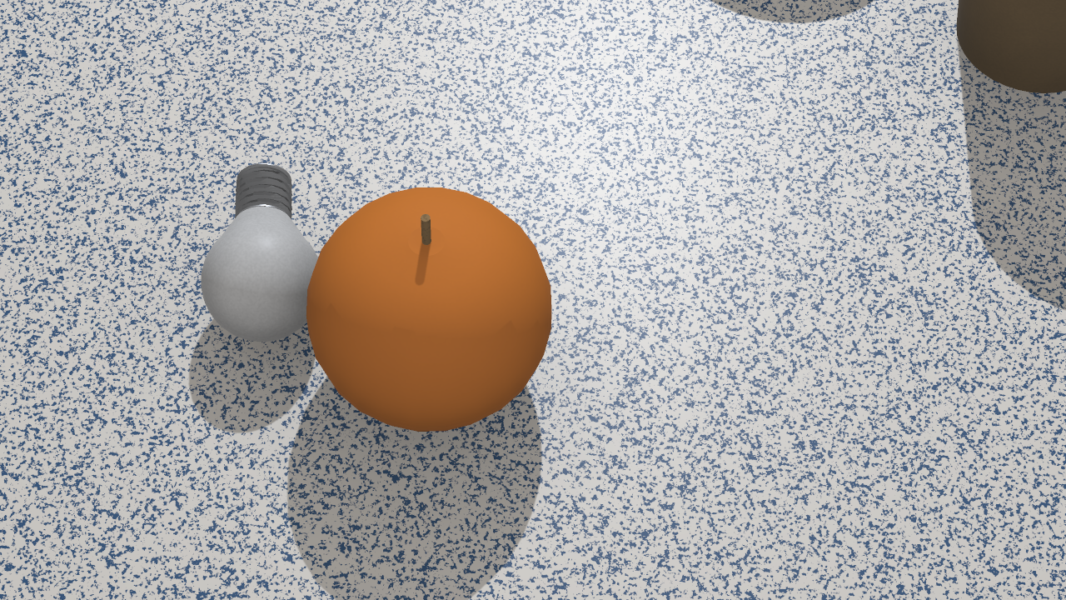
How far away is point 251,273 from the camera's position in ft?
1.877

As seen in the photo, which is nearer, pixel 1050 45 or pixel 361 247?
pixel 361 247

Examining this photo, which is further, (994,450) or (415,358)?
(994,450)

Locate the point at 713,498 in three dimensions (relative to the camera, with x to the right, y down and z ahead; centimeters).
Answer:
(5.0, 5.6, 57.0)

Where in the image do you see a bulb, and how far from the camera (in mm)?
(260,261), 573 mm

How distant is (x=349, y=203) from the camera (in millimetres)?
629

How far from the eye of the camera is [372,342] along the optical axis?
21.16 inches

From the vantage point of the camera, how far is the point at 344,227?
557 mm

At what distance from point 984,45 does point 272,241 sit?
240 mm

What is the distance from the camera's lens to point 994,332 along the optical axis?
1.982ft

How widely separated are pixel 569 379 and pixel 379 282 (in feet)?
0.262

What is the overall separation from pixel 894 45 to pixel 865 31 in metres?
0.011

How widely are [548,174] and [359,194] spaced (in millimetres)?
59

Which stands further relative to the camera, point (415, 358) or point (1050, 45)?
point (1050, 45)

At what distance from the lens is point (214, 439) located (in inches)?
22.78

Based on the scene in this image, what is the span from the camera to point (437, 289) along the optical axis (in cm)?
53.5

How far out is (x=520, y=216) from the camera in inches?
24.68

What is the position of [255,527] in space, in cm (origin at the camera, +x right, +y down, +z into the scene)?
(-7.7, 6.3, 56.2)
